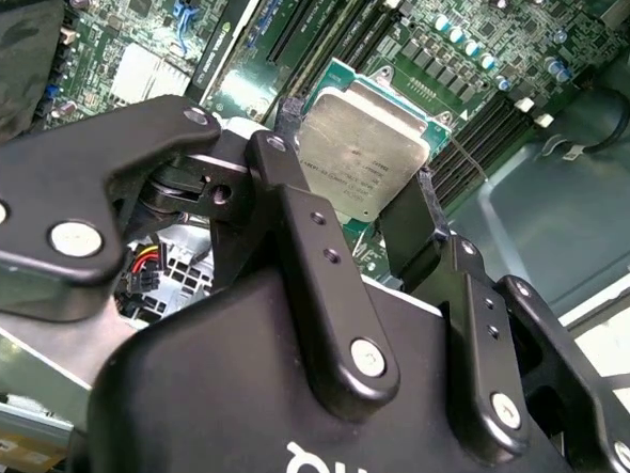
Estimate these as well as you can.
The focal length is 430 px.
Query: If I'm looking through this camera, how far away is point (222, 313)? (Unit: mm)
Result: 69 mm.
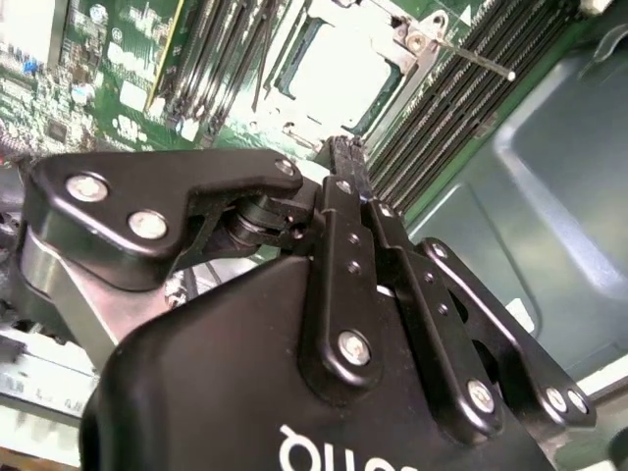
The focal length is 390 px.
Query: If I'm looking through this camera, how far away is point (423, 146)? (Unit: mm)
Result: 224 mm.
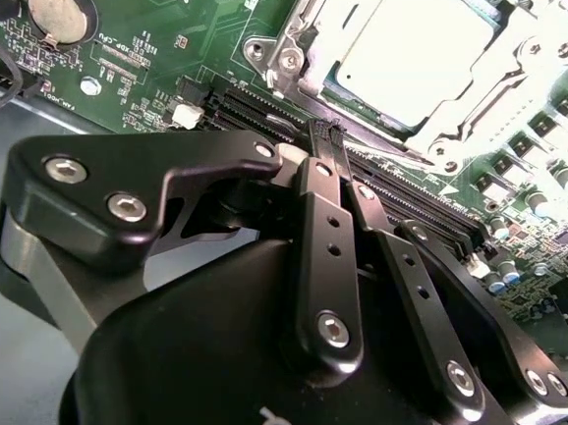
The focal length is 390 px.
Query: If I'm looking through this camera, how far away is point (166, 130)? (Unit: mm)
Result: 168 mm.
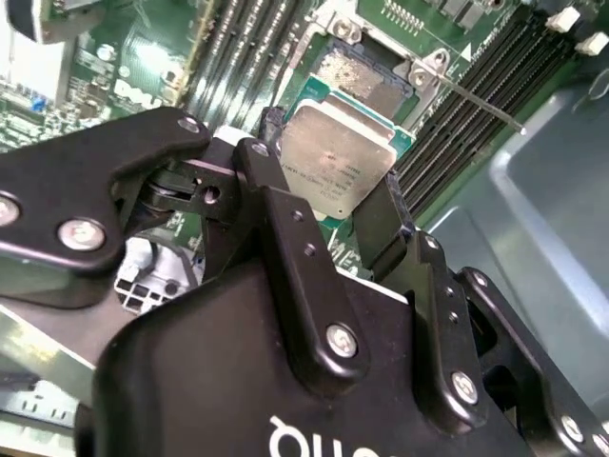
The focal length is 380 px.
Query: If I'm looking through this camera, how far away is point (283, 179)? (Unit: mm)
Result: 106 mm.
